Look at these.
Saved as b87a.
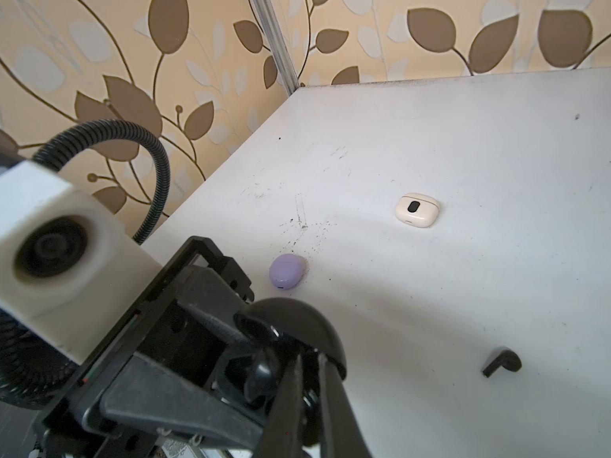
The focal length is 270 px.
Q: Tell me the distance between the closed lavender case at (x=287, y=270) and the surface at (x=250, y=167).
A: about 325mm
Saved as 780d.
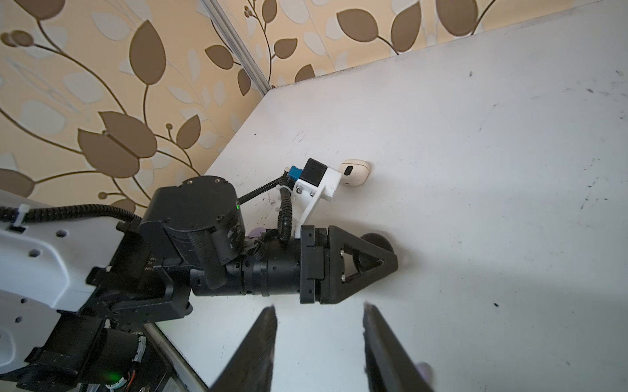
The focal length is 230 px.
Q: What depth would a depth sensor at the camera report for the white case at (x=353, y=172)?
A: about 363mm
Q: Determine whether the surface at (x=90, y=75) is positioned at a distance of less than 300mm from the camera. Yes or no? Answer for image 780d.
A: no
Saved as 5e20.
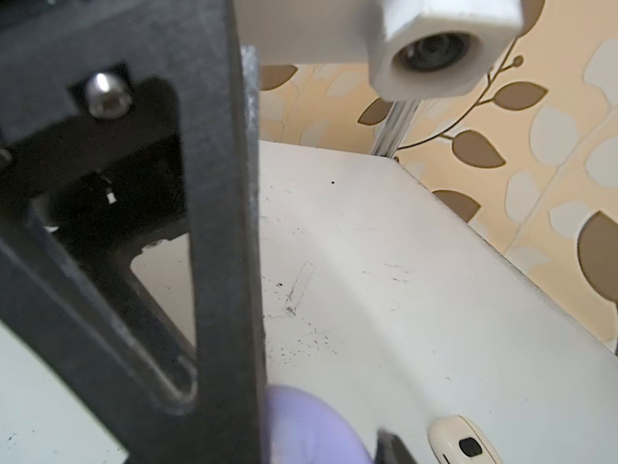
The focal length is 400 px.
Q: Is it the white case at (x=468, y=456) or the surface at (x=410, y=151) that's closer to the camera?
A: the white case at (x=468, y=456)
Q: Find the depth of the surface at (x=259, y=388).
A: about 72mm
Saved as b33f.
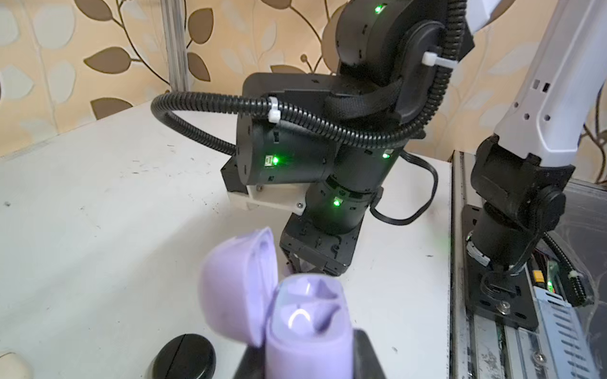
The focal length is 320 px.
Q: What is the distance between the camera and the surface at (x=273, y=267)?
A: about 95mm
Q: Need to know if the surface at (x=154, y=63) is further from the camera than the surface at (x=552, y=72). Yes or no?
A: yes
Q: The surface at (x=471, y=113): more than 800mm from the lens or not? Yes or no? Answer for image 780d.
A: no
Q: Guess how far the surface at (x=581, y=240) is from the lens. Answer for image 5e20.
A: about 634mm
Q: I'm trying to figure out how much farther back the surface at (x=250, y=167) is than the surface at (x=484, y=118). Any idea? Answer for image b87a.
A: about 171mm
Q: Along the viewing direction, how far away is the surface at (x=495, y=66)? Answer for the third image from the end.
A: about 380mm
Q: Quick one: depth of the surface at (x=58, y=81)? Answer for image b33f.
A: about 610mm
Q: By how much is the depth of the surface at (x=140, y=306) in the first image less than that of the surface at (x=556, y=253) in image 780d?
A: 78mm
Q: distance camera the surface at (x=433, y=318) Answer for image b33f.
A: about 347mm
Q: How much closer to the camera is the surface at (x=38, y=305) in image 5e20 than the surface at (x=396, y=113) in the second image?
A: 372mm
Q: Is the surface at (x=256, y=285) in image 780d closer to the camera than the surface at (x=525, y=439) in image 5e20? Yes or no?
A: yes
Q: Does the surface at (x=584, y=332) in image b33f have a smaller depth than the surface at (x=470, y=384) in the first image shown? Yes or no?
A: no
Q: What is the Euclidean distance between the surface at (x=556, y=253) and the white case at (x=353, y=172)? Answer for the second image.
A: about 242mm
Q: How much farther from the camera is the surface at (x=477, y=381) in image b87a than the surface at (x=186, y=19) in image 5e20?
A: 179mm
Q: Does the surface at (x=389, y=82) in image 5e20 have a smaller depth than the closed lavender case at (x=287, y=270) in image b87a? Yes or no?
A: yes
